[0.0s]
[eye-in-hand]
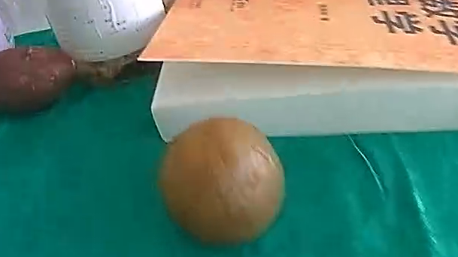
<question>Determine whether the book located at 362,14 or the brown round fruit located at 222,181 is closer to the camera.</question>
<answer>The brown round fruit.</answer>
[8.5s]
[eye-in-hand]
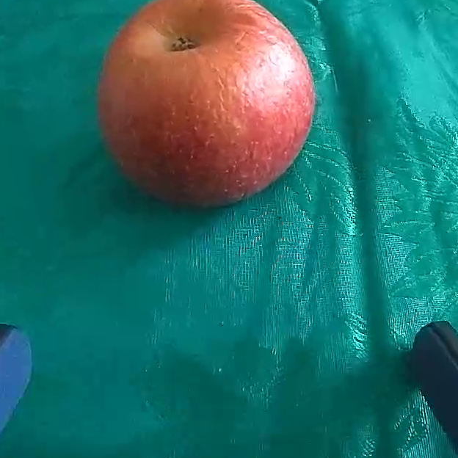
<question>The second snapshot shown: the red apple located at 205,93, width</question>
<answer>roughly 6.4 cm</answer>
